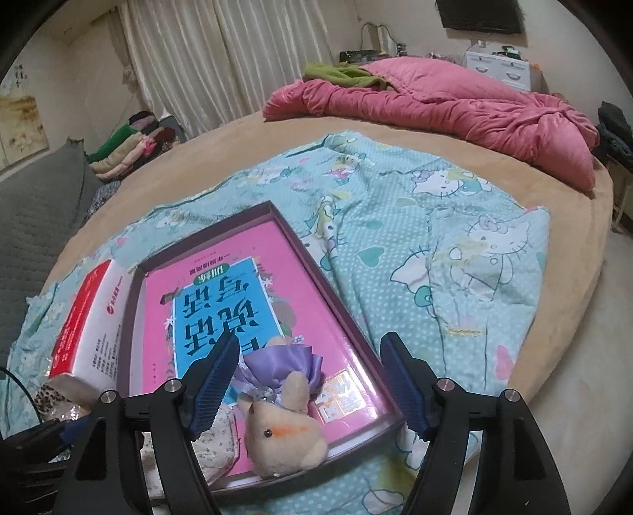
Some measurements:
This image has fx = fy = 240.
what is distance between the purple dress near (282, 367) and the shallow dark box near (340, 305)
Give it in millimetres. roughly 66 mm
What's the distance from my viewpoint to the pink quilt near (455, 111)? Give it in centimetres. roughly 40.4 cm
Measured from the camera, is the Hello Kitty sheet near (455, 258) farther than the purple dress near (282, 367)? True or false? true
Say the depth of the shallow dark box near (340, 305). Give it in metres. roughly 0.185 m
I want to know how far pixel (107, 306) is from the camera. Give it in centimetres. roughly 20.4 cm
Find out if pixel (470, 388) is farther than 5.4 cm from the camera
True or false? true
